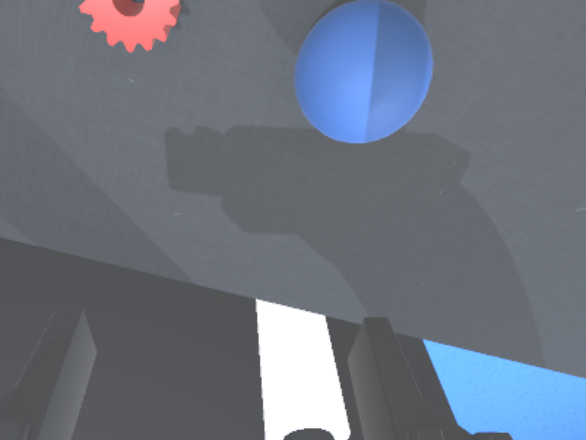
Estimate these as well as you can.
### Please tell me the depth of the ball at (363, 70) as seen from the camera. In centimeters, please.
around 16.3 cm

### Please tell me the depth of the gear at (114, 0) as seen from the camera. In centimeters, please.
around 16.6 cm

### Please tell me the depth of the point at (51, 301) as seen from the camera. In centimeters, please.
around 59.3 cm

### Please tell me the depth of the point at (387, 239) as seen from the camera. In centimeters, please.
around 29.2 cm

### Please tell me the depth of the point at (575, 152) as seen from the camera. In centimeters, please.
around 26.7 cm

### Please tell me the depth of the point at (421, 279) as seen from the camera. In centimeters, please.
around 32.2 cm

